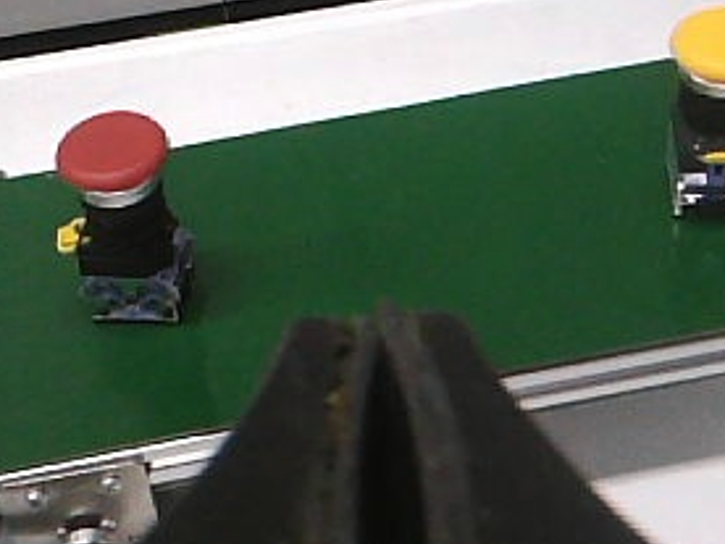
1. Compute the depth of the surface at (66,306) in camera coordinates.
About 48.7 cm.
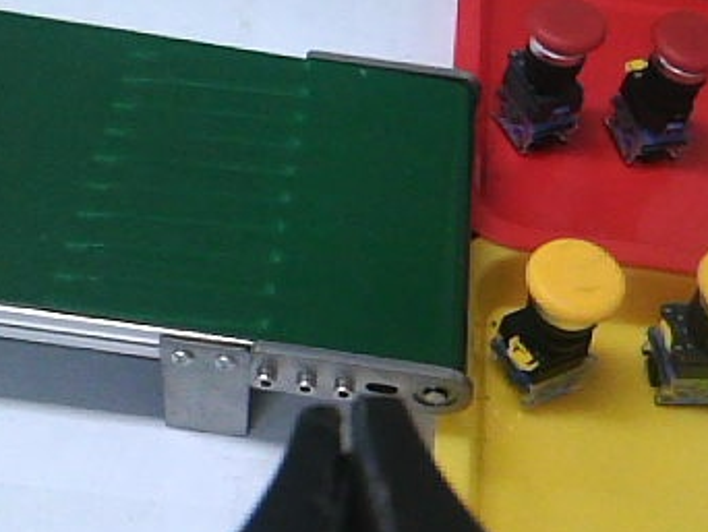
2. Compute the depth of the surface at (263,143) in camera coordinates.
About 42.1 cm.
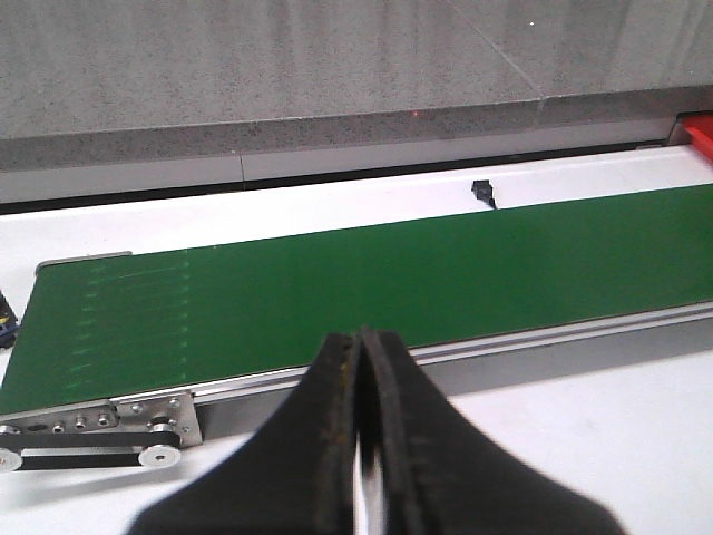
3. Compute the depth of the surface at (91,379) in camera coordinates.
About 38.6 cm.
